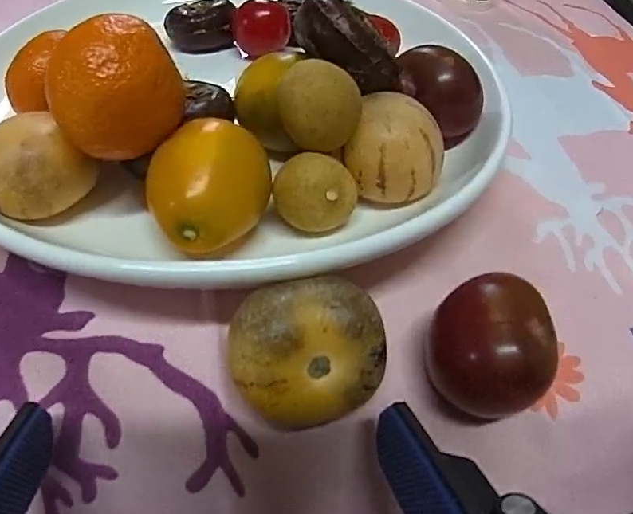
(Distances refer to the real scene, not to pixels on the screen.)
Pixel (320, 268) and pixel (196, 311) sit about 4.6 centimetres from each other.
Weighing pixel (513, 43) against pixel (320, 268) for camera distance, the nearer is pixel (320, 268).
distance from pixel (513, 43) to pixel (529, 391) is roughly 26.5 centimetres
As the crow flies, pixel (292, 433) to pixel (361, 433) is 1.9 centimetres.
